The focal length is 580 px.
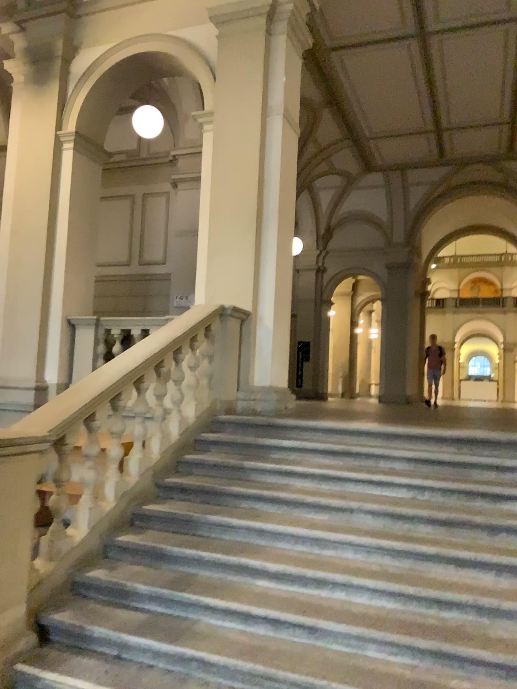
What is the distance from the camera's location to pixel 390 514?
12.4 feet

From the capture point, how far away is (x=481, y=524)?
3566mm

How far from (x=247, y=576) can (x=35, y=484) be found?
1.32 m

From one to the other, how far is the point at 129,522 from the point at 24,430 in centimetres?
128

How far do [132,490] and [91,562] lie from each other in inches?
25.4

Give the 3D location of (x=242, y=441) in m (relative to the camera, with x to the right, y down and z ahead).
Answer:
(-0.15, 0.84, 4.88)

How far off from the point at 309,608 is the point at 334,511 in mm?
856

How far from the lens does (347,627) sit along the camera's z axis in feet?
9.73

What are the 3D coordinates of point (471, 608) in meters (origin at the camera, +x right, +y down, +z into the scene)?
(1.09, 1.37, 2.98)

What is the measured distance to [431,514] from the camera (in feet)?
12.2

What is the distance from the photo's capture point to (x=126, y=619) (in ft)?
10.3

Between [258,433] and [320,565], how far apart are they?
174cm

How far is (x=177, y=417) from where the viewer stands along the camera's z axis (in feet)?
15.7

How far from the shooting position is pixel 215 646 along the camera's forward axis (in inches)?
114

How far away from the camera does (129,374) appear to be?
4.05 metres

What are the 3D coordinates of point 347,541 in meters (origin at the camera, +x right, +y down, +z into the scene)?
(0.54, 1.23, 3.56)

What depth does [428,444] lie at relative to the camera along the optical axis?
4.51m

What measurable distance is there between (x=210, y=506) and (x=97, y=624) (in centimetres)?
112
